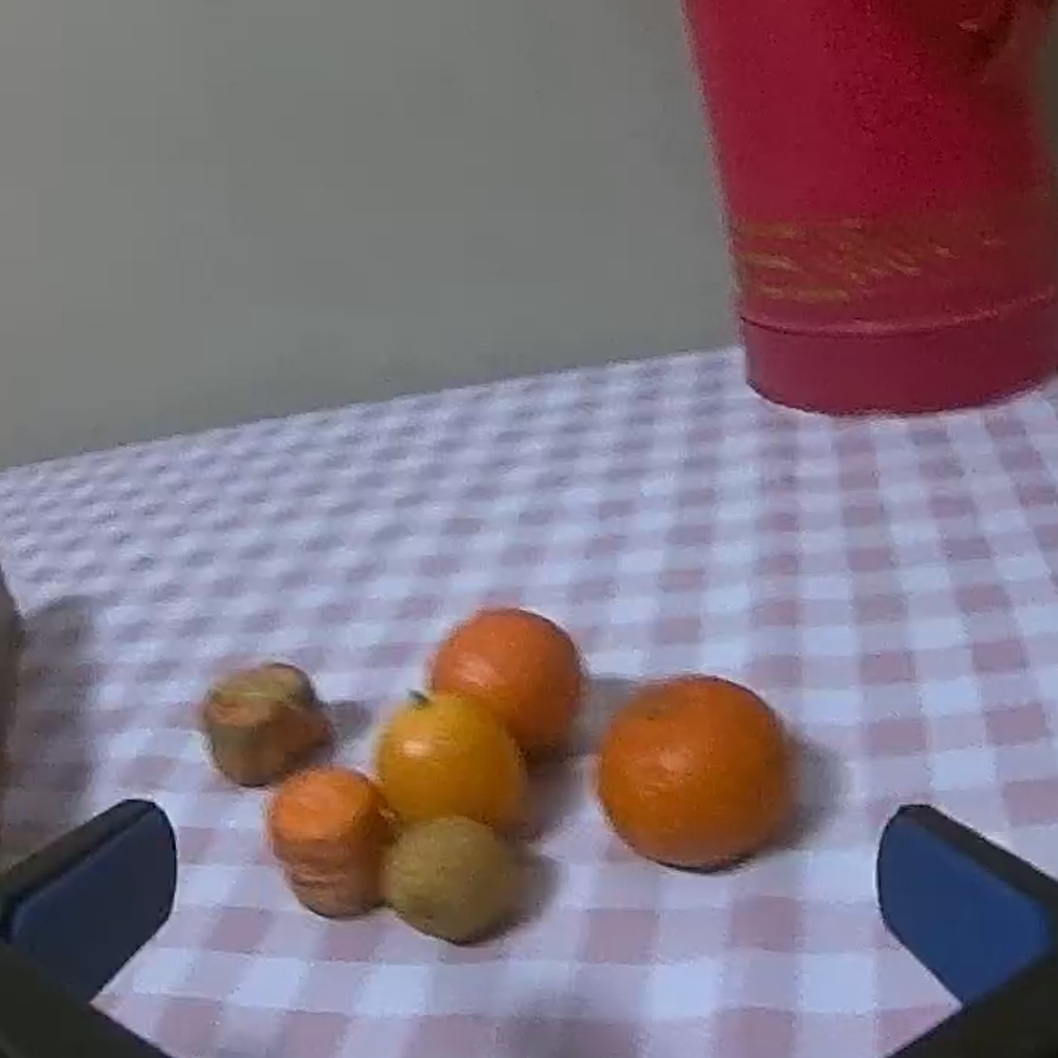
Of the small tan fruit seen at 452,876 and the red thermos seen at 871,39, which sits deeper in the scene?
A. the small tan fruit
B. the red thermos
B
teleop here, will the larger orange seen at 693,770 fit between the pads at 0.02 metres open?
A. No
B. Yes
A
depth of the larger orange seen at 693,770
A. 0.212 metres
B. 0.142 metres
A
